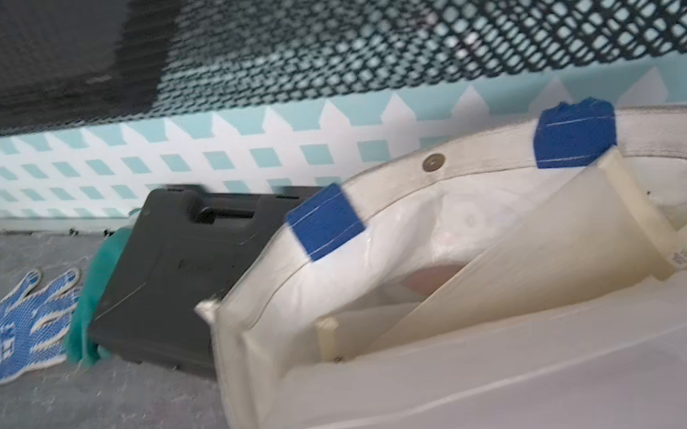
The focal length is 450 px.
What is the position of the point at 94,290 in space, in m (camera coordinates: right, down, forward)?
(-0.320, 0.090, 0.541)

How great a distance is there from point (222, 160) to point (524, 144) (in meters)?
0.346

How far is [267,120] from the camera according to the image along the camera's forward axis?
0.446m

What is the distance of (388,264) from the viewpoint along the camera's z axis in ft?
0.979

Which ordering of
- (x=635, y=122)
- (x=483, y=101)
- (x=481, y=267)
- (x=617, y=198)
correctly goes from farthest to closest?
1. (x=483, y=101)
2. (x=481, y=267)
3. (x=617, y=198)
4. (x=635, y=122)

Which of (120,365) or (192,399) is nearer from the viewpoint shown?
(192,399)

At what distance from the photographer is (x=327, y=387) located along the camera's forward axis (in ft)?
0.723

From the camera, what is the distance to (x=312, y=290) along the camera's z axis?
0.283 m

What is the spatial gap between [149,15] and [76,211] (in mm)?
599

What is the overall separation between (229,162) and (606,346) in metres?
0.413

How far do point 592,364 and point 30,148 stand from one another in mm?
641

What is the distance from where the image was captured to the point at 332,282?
0.285m

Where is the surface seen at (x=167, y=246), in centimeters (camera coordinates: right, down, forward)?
(-20.5, 3.5, 50.1)

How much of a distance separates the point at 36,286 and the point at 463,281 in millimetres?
619

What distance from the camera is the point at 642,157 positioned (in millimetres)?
250

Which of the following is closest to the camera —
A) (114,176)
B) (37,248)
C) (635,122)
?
(635,122)

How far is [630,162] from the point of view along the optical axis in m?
0.253

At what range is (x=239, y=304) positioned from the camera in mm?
246

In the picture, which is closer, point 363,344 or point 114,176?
point 363,344

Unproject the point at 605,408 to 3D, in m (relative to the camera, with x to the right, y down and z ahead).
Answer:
(0.103, 0.072, 0.184)

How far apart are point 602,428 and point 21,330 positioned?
0.666 m

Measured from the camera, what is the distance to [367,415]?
0.644 ft

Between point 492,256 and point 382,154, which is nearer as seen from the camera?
point 492,256
